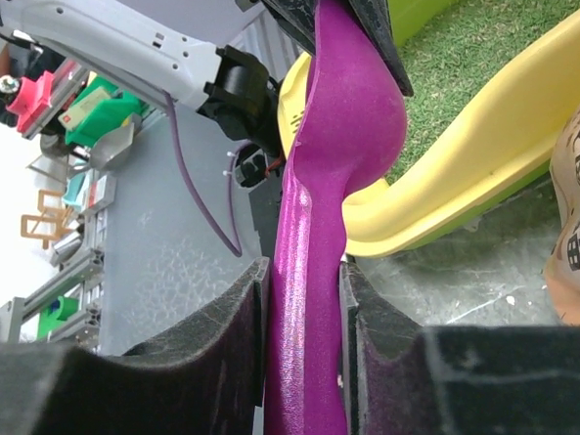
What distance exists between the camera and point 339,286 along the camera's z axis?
0.13m

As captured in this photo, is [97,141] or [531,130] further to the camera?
[97,141]

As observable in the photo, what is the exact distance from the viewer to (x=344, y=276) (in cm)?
12.5

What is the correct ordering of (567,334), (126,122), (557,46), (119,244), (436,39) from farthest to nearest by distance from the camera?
(126,122) → (119,244) → (436,39) → (557,46) → (567,334)

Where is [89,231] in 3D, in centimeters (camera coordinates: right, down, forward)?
(-40.9, 2.8, 90.6)

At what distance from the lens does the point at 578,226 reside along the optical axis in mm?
182

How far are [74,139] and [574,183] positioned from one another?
97.0 centimetres

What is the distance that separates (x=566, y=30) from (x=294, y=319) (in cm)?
25.1

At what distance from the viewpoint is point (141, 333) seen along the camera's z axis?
0.67 meters

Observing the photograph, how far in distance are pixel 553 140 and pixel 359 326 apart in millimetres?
274

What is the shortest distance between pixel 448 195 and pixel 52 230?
114.01 inches

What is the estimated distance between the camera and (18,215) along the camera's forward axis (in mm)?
2687

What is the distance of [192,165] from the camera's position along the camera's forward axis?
734 mm

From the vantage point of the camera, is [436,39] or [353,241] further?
[436,39]

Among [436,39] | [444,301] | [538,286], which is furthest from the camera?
[436,39]

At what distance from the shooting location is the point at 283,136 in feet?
1.58

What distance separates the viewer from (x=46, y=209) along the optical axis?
278.2 cm

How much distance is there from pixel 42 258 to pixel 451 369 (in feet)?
9.99

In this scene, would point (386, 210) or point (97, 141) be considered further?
point (97, 141)

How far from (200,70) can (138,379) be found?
0.47 m

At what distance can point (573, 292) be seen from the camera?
0.24m

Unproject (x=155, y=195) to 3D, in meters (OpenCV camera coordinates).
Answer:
(-0.240, -0.040, 0.782)

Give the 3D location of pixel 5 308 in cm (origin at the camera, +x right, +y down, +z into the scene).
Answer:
(-59.0, 18.9, 93.0)
